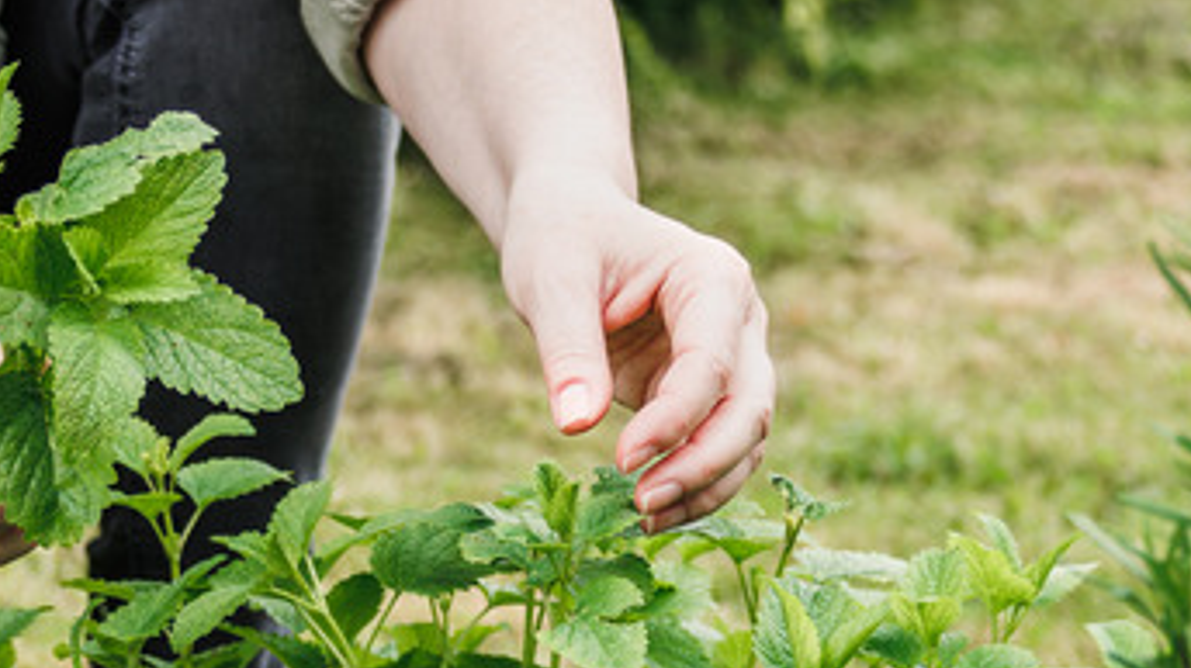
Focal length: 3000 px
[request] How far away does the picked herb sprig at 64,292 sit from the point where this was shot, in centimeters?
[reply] It's about 104.1 centimeters away.
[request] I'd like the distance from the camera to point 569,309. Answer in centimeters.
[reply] Somewhere near 112.1 centimeters.
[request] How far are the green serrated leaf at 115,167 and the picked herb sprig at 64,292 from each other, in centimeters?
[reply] 5.1 centimeters
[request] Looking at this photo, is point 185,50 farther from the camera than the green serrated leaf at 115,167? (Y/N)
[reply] Y.
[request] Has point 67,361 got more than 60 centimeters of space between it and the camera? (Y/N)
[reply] Y.
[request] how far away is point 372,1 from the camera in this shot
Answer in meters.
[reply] It's roughly 1.333 meters from the lens.
